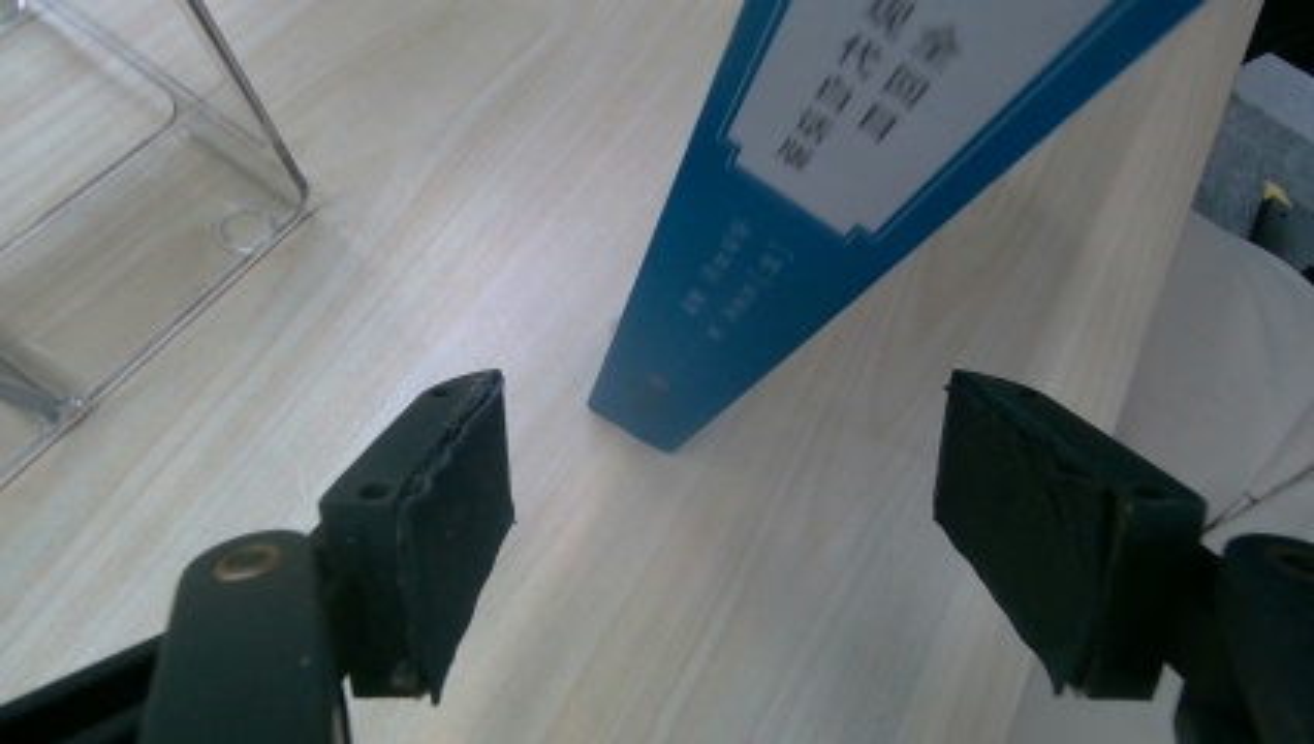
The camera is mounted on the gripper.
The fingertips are 0.076 m off the table.
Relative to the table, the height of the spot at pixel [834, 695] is 0.000 m.
